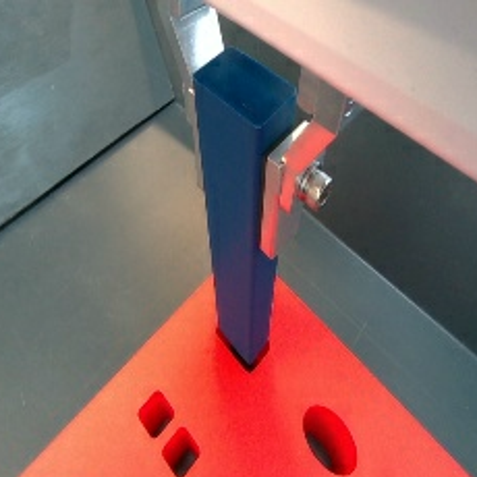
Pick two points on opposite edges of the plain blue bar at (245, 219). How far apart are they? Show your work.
Real span: about 14.7 cm
Opposite edges: (245, 57), (245, 361)
Span in the image = 361 - 57 = 304 px
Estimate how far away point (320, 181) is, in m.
0.107
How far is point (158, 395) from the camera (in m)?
0.219
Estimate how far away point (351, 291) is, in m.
0.312
